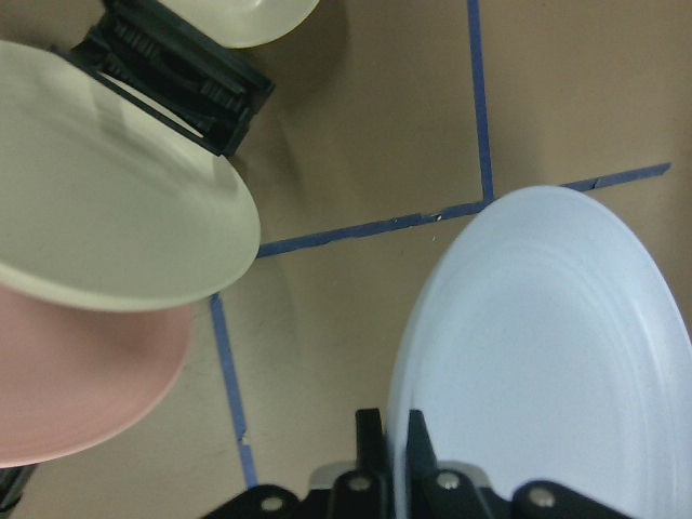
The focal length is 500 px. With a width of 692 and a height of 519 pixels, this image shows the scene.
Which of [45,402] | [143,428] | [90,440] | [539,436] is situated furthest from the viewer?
[143,428]

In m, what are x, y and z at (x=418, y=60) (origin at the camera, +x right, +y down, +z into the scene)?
(0.055, -0.158, 0.392)

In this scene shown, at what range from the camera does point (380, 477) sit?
0.116 m

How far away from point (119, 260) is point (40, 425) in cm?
9.3

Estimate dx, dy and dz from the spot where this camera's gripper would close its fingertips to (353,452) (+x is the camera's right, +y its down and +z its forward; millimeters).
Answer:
(-9, 114, 291)

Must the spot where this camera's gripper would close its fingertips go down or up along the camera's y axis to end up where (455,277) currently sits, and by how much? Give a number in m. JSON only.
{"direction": "up", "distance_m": 0.051}

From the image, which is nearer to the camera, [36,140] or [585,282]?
[585,282]

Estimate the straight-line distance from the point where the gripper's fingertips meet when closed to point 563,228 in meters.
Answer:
0.122

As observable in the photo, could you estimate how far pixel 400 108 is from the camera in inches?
15.62

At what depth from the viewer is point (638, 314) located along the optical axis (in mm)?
240

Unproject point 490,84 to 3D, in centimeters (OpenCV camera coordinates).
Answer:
(11.5, -14.4, 41.0)

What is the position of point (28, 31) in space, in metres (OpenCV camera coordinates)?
(-0.211, -0.152, 0.329)

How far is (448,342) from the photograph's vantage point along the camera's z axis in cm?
19.7

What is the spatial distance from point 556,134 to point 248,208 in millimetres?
277

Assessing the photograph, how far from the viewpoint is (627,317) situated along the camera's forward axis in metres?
0.238

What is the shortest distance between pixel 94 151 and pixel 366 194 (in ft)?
0.643

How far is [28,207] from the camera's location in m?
0.233

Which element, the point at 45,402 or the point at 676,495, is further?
the point at 45,402

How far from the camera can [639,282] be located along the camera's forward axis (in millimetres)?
240

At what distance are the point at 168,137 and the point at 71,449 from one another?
0.202 meters

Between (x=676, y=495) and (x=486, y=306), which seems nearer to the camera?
(x=486, y=306)

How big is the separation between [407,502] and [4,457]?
0.670 ft

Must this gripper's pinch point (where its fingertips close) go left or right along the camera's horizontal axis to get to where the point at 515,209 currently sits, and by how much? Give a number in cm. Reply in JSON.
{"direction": "right", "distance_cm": 5.5}

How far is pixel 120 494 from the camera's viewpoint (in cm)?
40.9

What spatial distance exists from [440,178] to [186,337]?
0.774 ft

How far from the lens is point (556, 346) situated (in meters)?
0.219

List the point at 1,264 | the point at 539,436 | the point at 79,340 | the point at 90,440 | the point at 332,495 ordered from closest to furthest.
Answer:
the point at 332,495 < the point at 1,264 < the point at 539,436 < the point at 90,440 < the point at 79,340
